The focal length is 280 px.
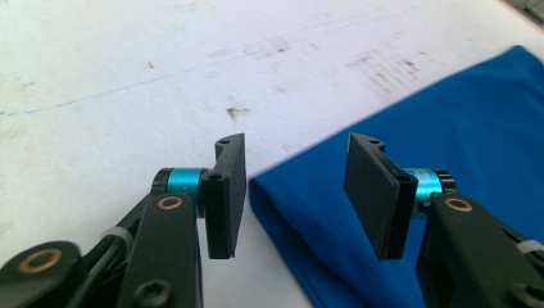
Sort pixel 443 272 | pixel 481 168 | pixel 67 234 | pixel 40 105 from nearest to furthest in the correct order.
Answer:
pixel 443 272, pixel 67 234, pixel 40 105, pixel 481 168

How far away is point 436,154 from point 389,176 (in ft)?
0.471

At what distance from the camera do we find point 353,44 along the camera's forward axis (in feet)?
0.810

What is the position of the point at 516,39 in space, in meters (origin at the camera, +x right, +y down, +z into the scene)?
(0.323, -0.152, 0.366)

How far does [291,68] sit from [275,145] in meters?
0.072

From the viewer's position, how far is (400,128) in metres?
0.201

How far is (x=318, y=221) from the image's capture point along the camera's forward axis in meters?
0.140

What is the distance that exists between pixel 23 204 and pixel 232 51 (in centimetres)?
14.6

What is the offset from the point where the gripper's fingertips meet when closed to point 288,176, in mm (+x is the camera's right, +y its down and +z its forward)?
(-1, 10, 40)

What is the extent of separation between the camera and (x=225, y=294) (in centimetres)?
11.8

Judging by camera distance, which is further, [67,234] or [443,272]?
[67,234]

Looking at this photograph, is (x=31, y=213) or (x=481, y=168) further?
(x=481, y=168)

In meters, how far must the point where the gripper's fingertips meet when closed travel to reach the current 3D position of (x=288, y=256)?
0.051

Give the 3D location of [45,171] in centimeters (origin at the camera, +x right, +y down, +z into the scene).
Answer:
(-10.1, 0.8, 12.3)

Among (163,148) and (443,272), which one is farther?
(163,148)

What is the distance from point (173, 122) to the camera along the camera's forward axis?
15.5 centimetres

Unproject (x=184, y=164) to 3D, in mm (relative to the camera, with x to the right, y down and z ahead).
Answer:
(-45, 6, 143)

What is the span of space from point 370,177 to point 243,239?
69 mm

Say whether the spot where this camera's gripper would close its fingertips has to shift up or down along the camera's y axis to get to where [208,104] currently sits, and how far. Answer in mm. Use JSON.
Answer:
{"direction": "up", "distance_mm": 32}

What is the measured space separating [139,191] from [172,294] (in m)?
0.095

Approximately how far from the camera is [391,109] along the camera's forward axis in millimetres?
210

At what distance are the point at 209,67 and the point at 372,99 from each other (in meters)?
0.123

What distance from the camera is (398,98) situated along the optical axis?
22.4 cm

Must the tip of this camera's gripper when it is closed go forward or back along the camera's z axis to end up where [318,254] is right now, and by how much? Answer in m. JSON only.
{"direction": "forward", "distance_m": 0.022}

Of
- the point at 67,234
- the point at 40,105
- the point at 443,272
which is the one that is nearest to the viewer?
the point at 443,272

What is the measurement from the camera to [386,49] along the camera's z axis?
259 mm

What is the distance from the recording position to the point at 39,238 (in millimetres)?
110
